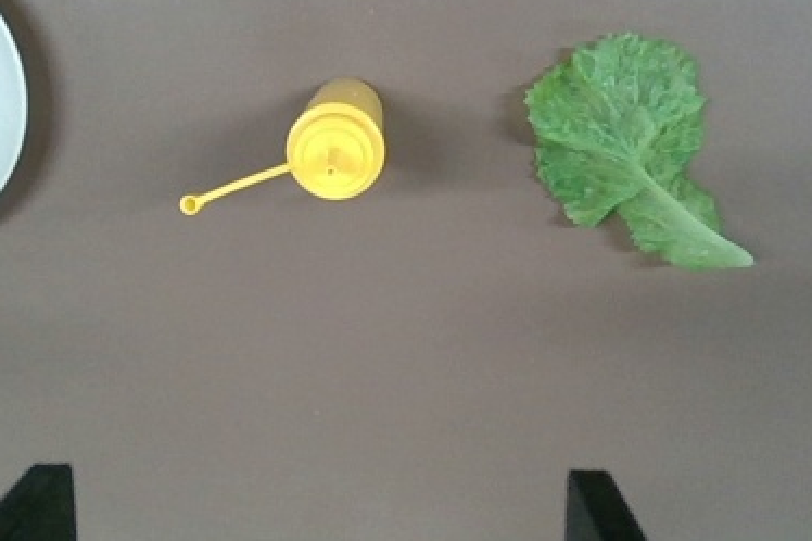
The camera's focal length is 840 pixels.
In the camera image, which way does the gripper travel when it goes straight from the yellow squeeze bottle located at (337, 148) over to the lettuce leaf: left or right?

Right.

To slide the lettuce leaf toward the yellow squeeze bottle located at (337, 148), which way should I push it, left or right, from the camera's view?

Left.

